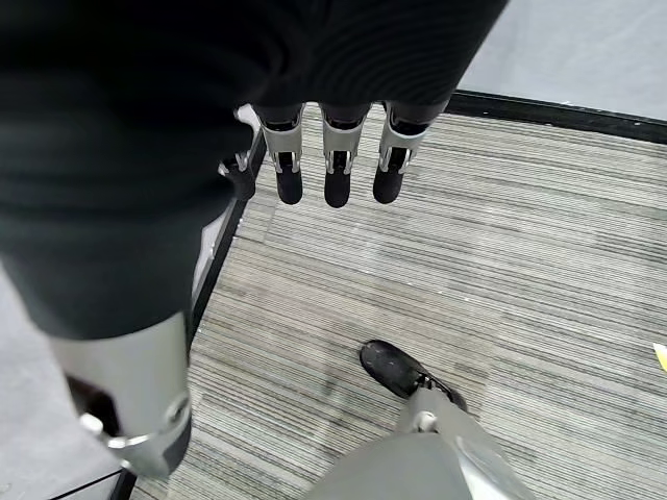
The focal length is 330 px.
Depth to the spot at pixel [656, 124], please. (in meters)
The spot at pixel [656, 124] sits about 0.572 m away.
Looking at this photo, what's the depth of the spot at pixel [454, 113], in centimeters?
Close to 68.9 cm.
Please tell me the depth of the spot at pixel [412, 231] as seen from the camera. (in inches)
Estimated at 25.1 in.
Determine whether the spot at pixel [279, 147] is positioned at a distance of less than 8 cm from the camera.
No.
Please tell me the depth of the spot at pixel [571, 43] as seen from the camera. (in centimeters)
About 50.3 cm.
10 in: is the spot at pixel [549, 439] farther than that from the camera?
Yes.
